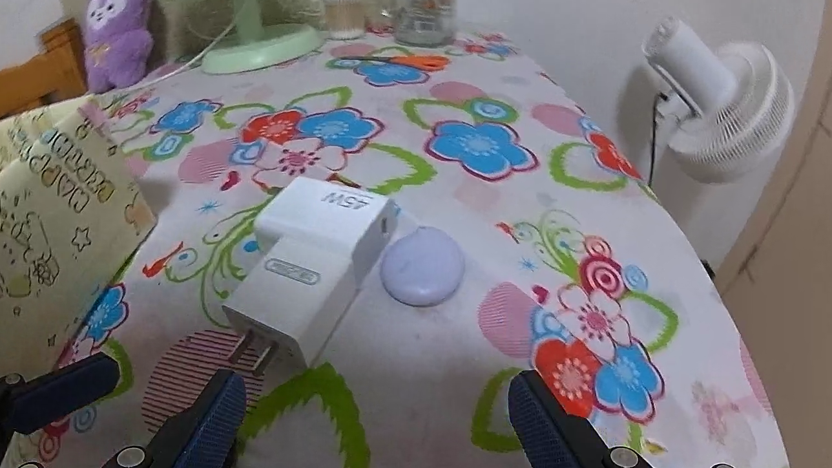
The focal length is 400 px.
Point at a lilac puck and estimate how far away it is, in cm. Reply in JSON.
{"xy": [423, 266], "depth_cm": 18.2}
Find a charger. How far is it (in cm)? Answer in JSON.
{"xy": [294, 306], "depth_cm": 15.1}
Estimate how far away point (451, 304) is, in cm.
17.7
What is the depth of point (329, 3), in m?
0.459
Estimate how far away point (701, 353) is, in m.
0.146
